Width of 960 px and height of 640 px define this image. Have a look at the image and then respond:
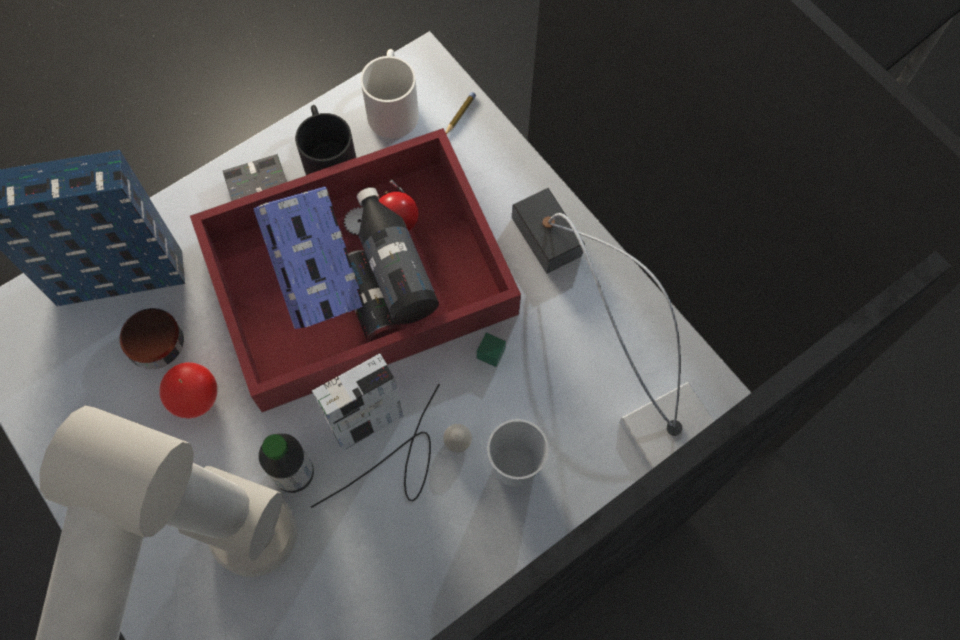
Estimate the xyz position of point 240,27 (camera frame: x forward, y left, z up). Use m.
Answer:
(2.551, 0.619, 0.756)

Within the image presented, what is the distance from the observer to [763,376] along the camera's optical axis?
1.95 metres

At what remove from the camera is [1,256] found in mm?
2299

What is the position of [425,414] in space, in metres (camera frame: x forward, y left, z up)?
(1.409, 0.078, -0.135)

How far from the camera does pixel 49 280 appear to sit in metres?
1.39

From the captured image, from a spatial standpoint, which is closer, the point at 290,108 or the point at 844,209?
the point at 844,209

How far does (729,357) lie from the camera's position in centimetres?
203.1

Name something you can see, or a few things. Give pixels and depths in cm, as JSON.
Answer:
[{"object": "box", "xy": [309, 257], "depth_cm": 137.3}, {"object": "block", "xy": [491, 349], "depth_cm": 141.3}]

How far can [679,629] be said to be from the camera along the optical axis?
1.99 metres

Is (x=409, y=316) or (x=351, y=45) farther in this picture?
(x=351, y=45)

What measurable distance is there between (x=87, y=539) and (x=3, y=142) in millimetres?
1893

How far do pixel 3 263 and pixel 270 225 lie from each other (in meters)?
1.25

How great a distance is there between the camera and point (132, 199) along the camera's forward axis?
126.0 centimetres

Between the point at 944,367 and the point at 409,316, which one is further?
the point at 944,367

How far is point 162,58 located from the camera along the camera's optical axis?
2.51 meters

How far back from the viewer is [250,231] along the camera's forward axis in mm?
1516

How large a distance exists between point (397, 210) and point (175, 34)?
139.4 cm

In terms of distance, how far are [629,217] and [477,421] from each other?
0.80m
